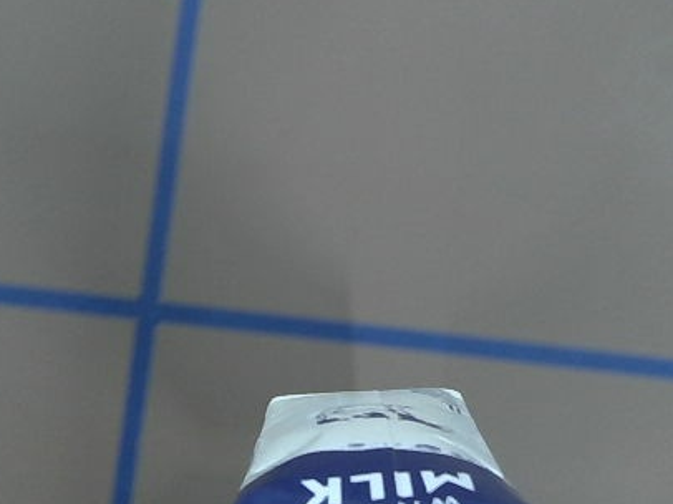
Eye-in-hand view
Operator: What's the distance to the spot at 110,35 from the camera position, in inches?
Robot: The spot at 110,35 lies at roughly 15.4 in from the camera.
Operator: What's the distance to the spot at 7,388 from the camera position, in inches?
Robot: The spot at 7,388 lies at roughly 14.7 in from the camera.
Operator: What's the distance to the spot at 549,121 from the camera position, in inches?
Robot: The spot at 549,121 lies at roughly 15.4 in from the camera.
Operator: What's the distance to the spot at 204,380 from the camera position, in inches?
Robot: The spot at 204,380 lies at roughly 14.8 in from the camera.
